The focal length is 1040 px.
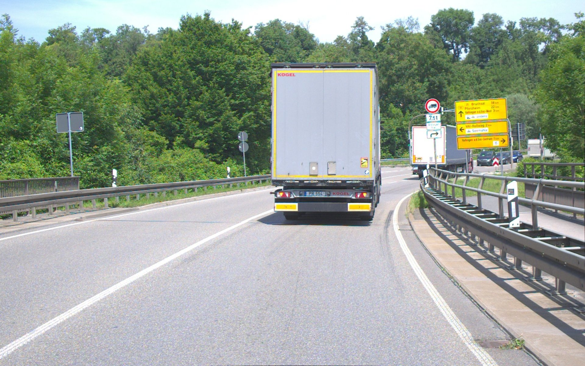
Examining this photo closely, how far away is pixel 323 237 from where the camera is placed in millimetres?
21216

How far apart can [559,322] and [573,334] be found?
68 centimetres

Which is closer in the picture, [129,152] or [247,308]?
[247,308]

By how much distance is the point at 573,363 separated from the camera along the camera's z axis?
7.72 metres

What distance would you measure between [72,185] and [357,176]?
34.4ft

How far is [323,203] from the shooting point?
83.8 ft

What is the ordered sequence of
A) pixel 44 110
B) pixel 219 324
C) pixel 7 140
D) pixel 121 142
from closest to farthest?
pixel 219 324 → pixel 7 140 → pixel 44 110 → pixel 121 142

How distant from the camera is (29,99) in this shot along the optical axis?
35.5m

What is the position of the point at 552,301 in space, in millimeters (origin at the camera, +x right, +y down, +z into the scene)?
(2729, 1265, 10864)

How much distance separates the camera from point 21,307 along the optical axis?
36.3 feet

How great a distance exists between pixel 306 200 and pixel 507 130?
3752 cm

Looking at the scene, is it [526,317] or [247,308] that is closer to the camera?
[526,317]

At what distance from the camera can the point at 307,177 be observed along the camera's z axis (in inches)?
984

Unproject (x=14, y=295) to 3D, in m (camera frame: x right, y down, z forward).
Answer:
(-3.16, 1.32, 11.93)

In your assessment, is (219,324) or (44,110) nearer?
(219,324)

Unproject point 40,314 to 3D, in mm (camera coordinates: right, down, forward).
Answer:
(-2502, 1348, 10459)

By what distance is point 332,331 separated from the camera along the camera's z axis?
31.4ft

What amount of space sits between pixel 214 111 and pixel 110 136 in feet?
69.7

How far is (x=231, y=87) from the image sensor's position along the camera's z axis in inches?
2739

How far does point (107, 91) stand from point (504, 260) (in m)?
27.9

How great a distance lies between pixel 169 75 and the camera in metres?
64.4

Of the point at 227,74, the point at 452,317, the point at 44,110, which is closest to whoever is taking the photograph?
the point at 452,317

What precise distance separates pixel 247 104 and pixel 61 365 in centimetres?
5930
